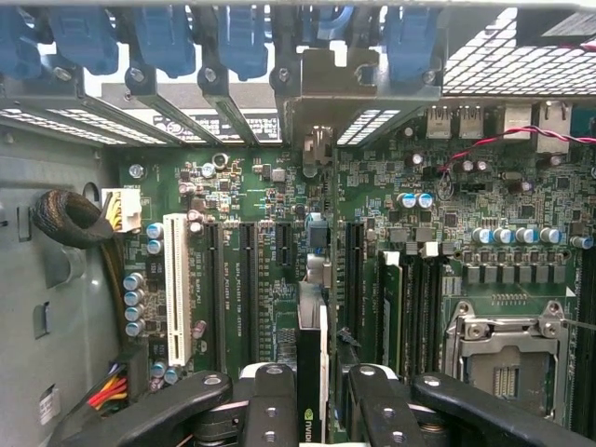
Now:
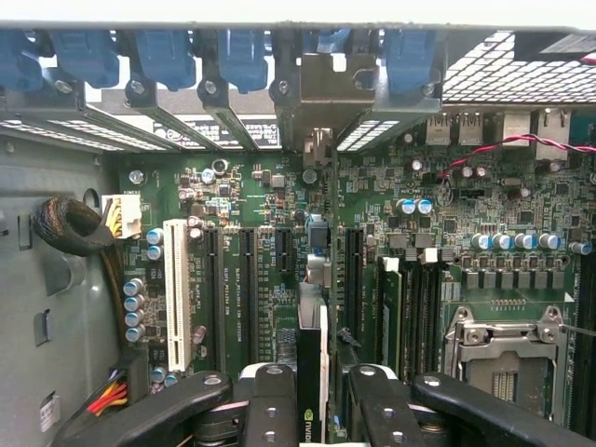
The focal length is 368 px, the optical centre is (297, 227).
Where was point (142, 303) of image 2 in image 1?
[143, 297]
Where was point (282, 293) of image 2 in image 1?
[283, 288]
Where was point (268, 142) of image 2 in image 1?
[269, 136]
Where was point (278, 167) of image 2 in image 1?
[279, 161]
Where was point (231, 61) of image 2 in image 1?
[231, 47]
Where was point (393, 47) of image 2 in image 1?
[393, 32]
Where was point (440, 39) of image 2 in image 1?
[442, 26]
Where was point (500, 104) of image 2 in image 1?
[501, 97]
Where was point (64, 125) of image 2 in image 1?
[63, 114]
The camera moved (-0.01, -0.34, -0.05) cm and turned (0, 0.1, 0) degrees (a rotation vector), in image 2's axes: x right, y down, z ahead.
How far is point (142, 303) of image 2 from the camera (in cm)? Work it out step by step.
Match in image 1: (143, 297)
Lens distortion: small
With the camera's turn undone = (143, 297) rotated by (0, -0.1, 0) degrees = (142, 297)
Disparity in y = 297 - 303 = -6 px, too small to triangulate
Depth by eye ≈ 21.5 cm
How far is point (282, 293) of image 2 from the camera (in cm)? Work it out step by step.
Match in image 1: (283, 288)
Lens distortion: small
With the camera's turn undone = (283, 288) rotated by (0, -0.1, 0) degrees = (282, 288)
Disparity in y = 288 - 293 = -5 px, too small to triangulate
Depth by eye ≈ 21.8 cm
